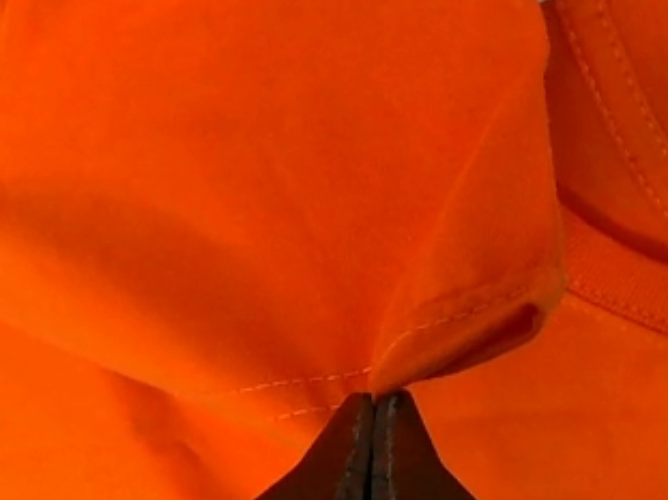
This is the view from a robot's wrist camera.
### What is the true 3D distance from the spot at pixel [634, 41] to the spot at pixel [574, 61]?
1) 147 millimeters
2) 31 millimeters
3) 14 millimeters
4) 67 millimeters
3) 14 millimeters

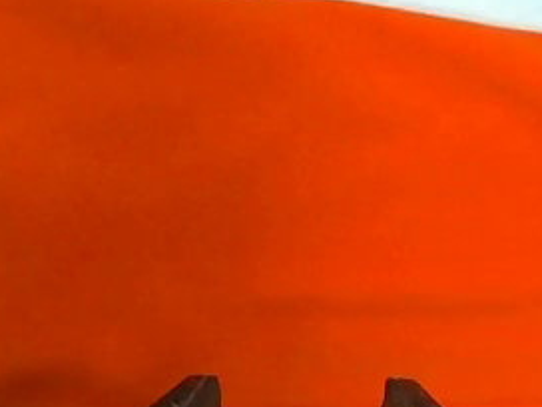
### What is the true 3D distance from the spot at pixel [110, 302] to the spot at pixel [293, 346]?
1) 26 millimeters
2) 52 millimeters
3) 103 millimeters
2) 52 millimeters

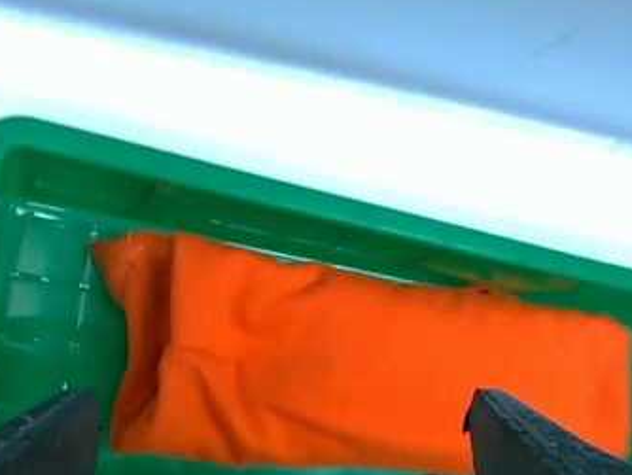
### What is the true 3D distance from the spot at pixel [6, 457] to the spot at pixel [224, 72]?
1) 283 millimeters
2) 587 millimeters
1) 283 millimeters

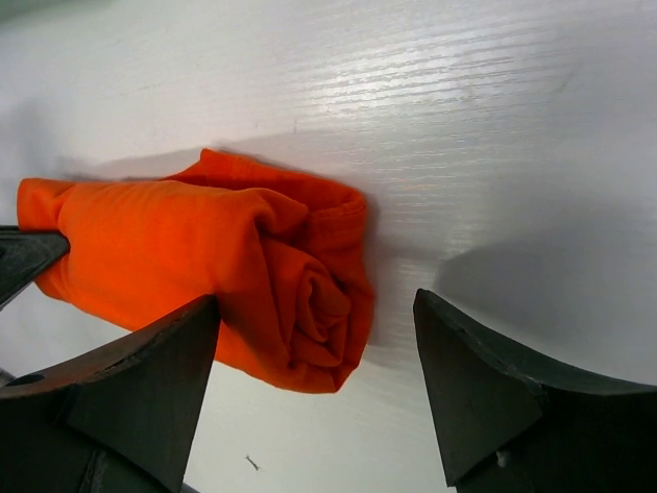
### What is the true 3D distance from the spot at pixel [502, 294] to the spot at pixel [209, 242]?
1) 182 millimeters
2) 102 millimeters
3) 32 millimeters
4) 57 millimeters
2) 102 millimeters

